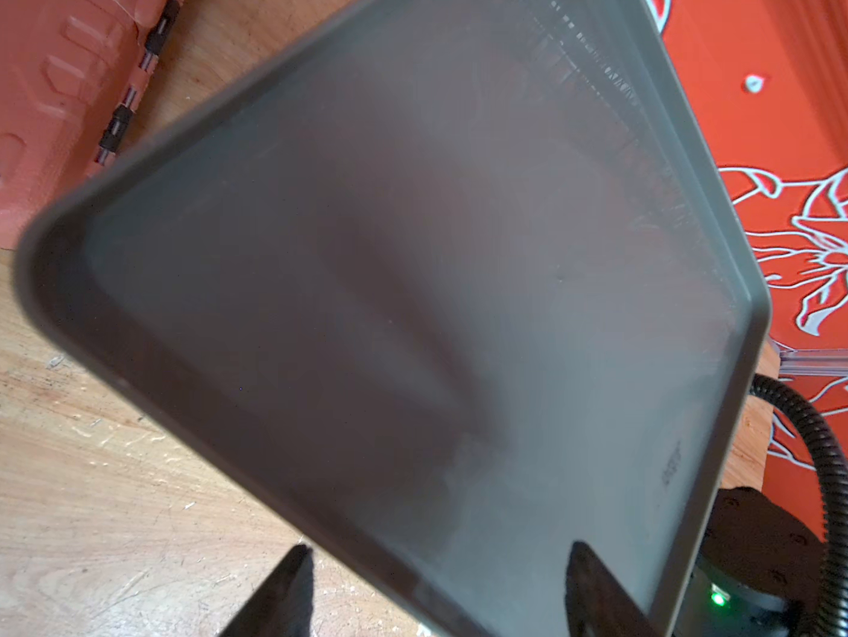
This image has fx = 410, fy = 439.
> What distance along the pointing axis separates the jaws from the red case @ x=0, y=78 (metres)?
0.136 metres
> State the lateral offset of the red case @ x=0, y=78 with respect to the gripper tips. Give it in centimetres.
Left by 18.5 centimetres
